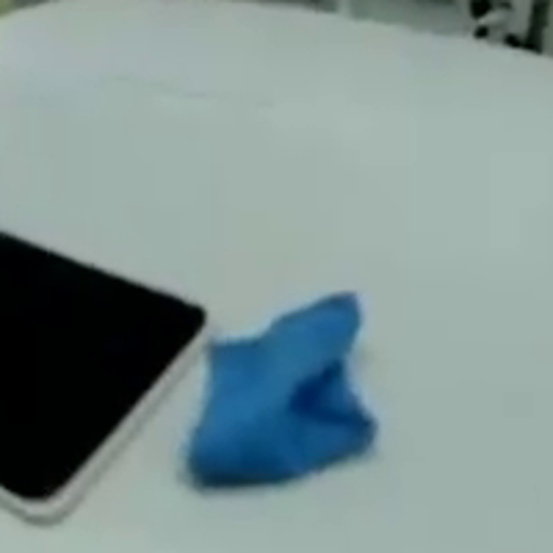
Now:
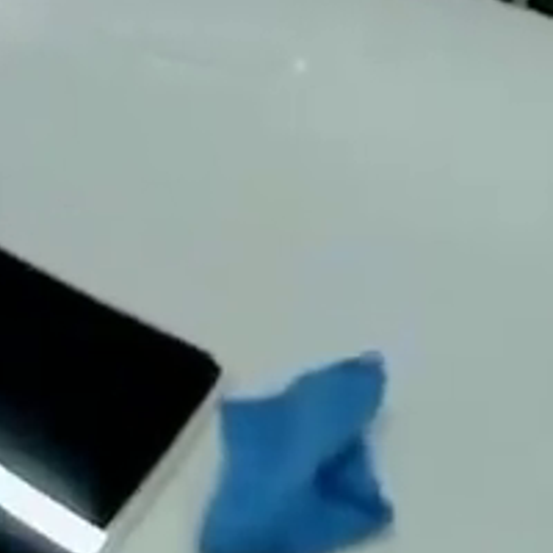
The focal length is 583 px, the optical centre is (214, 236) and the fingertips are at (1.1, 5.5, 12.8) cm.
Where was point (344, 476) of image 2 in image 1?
[326, 395]
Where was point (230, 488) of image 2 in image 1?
[217, 411]
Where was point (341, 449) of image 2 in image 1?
[321, 370]
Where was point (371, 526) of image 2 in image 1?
[357, 442]
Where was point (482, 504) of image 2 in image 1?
[468, 428]
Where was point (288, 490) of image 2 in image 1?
[274, 411]
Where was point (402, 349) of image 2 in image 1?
[379, 302]
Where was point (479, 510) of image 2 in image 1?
[465, 433]
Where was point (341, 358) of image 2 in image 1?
[319, 298]
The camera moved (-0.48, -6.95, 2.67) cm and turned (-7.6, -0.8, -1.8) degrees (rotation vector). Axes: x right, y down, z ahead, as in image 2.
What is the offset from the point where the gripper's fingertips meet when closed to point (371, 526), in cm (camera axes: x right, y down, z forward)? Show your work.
In image 1: (357, 442)
Lens distortion: too large to triangulate
Depth ~ 23.7 cm
Right of the camera ~ 7.2 cm
Down from the camera ~ 13.3 cm
From the fingertips = (right, down, depth) - fingertips = (7.2, 13.3, 23.7) - (1.1, 5.5, 12.8) = (6.1, 7.8, 10.9) cm
Would closing now pinch that exact spot? no
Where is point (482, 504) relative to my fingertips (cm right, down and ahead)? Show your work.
In image 1: (468, 428)
Lens distortion: too large to triangulate
Depth ~ 25.2 cm
Right of the camera ~ 13.6 cm
Down from the camera ~ 13.7 cm
From the fingertips = (right, down, depth) - fingertips = (13.6, 13.7, 25.2) - (1.1, 5.5, 12.8) = (12.5, 8.2, 12.4) cm
Would closing now pinch that exact spot? no
